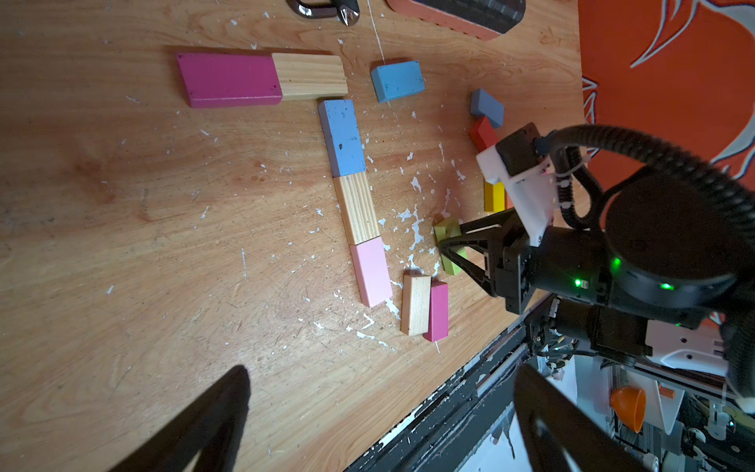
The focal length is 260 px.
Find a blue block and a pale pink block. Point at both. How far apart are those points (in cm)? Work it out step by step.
Blue block: at (342, 137), depth ≈ 23.3 cm
Pale pink block: at (371, 272), depth ≈ 25.3 cm
Difference in the image plane ≈ 11.7 cm
Depth difference = 25.3 − 23.3 = 2.0 cm
Distance = √(difference in the image plane² + depth difference²) = √(11.7² + 2.0²) = 11.9 cm
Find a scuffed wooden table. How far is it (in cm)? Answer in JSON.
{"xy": [143, 204], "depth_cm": 16.8}
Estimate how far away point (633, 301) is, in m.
0.199
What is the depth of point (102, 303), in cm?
15.9
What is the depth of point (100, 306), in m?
0.158
